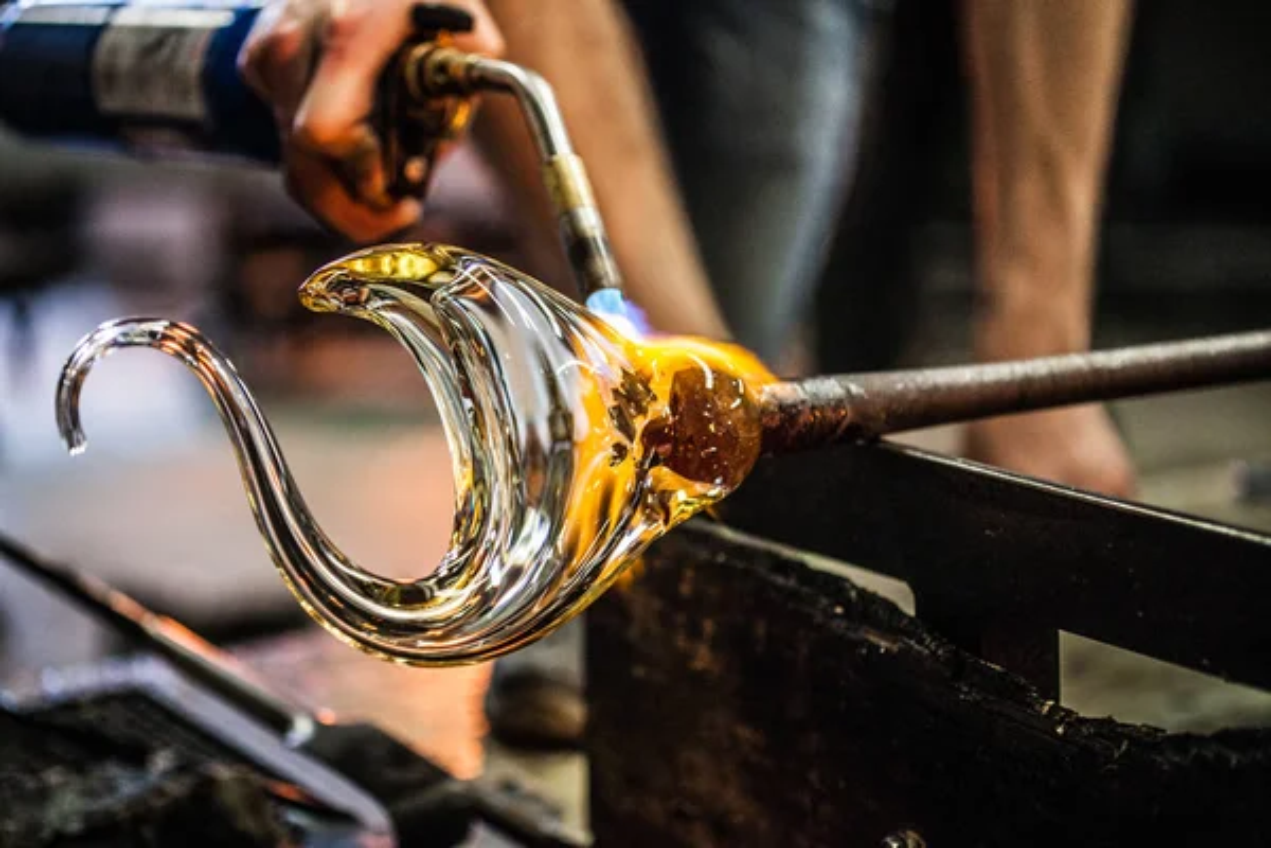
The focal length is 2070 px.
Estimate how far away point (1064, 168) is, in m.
1.594
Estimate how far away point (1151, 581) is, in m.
0.940
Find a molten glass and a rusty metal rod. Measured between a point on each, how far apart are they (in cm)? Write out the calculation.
Molten glass: at (509, 437), depth ≈ 86.2 cm
Rusty metal rod: at (1000, 386), depth ≈ 106.3 cm
Offset across the image ≈ 24.1 cm
Depth offset = 106.3 - 86.2 = 20.1 cm
Total distance = √(offset across the image² + depth offset²) = √(24.1² + 20.1²) = 31.4 cm
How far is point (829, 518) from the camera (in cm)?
108.4
